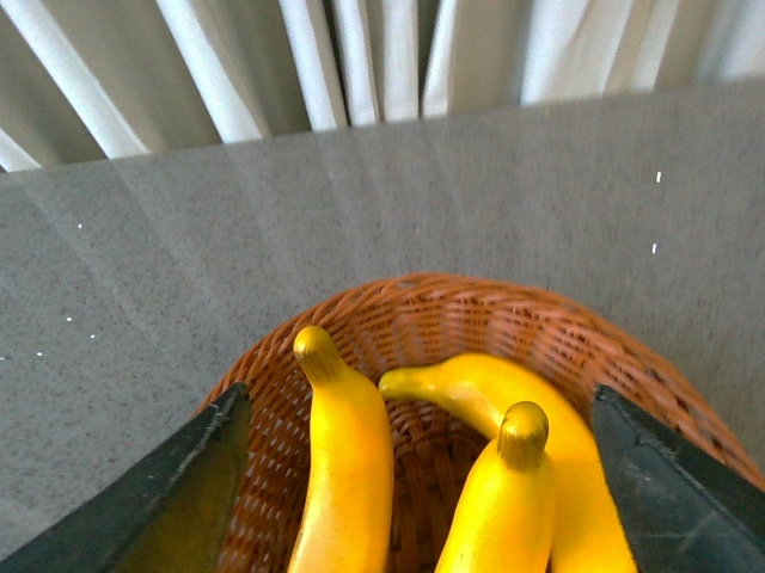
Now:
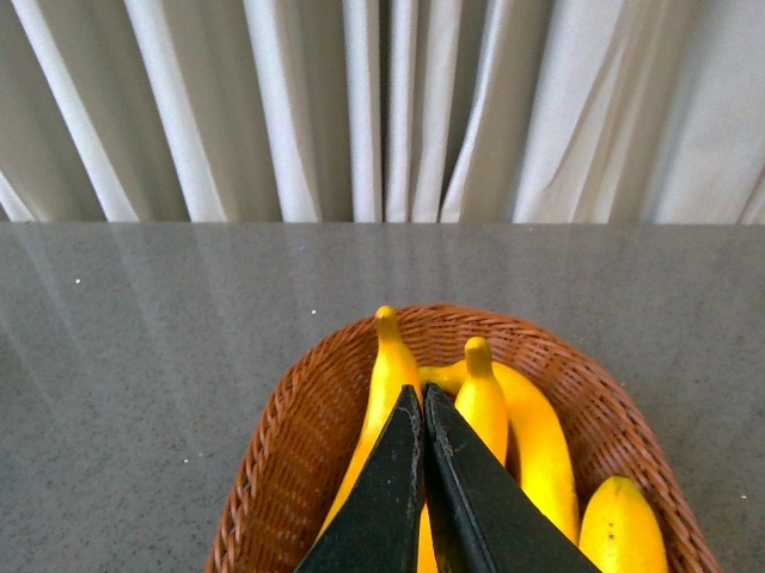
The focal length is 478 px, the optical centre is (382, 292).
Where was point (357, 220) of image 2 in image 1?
[314, 128]
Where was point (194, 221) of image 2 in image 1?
[109, 158]
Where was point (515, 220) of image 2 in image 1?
[525, 100]
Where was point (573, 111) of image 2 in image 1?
out of view
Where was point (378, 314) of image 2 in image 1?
[293, 344]
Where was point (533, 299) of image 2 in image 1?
[555, 221]
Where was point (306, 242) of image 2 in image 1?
[249, 171]
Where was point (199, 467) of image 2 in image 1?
hidden
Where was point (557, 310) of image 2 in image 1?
[590, 237]
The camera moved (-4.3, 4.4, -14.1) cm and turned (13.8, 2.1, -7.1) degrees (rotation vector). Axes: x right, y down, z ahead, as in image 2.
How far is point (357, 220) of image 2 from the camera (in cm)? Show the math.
Same point in image 1: (314, 128)
Lens distortion: small
Without the rotation = (314, 128) rotated by (-13.8, -2.1, 7.1) degrees = (313, 241)
Shift in x = 313 - 357 = -44 px
Pixels from centre = 313 - 382 = -69 px
Depth = (focal length * move right - pixels from centre * move ahead) / shift = (478 * (-4.3) - (-69) * (-14.1)) / (-44) = (-2055.4 - 972.9) / (-44) = -3028.3 / (-44) = 68.8 cm
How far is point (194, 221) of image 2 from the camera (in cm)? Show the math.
Same point in image 1: (109, 158)
Lens distortion: small
Without the rotation = (109, 158) rotated by (-13.8, -2.1, 7.1) degrees = (110, 242)
Shift in x = 110 - 194 = -84 px
Pixels from centre = 110 - 382 = -272 px
Depth = (focal length * move right - pixels from centre * move ahead) / shift = (478 * (-4.3) - (-272) * (-14.1)) / (-84) = (-2055.4 - 3835.2) / (-84) = -5890.6 / (-84) = 70.1 cm
